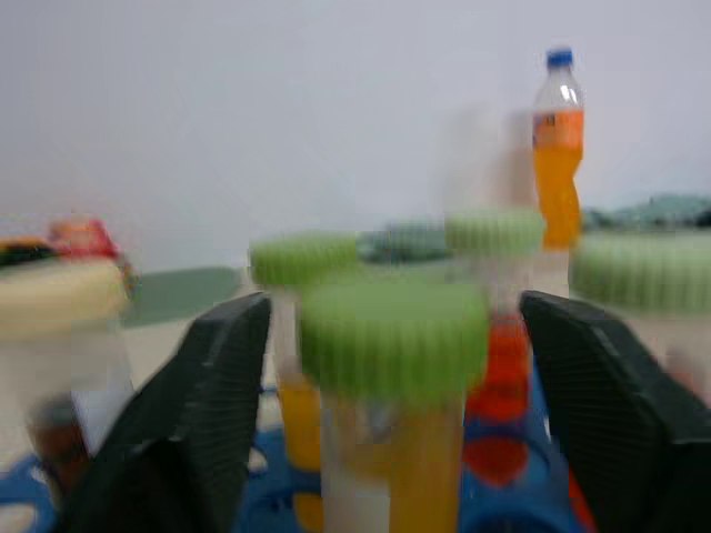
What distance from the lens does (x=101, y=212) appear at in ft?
1.877

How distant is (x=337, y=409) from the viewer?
3.25 inches

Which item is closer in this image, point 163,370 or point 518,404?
point 163,370

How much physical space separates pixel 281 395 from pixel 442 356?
0.082 meters

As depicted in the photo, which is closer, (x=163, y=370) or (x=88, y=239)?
(x=163, y=370)

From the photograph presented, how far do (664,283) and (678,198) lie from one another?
0.688 meters

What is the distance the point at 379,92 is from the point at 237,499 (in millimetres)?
569

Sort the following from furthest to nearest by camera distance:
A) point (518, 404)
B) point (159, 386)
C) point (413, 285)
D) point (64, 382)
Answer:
point (518, 404)
point (64, 382)
point (413, 285)
point (159, 386)

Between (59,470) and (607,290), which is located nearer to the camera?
(607,290)

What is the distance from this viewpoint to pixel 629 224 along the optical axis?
0.598m

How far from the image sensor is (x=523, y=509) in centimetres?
11.7

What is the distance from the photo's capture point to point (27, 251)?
47.8cm

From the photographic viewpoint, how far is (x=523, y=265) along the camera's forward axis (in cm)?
15.0

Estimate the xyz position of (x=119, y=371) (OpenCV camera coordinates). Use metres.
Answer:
(-0.072, 0.032, 0.134)

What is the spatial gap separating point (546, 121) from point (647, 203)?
229mm

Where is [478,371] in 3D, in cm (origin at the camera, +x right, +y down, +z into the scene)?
(2.2, 1.9, 7.9)

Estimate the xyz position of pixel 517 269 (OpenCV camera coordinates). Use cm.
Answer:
(5.5, 0.0, 14.9)

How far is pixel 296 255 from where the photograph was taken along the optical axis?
0.127 meters

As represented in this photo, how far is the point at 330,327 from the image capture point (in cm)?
7.8

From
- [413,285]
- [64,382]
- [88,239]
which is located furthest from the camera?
[88,239]

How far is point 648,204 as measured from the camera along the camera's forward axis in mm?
623

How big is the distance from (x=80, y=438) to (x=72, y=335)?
30 mm
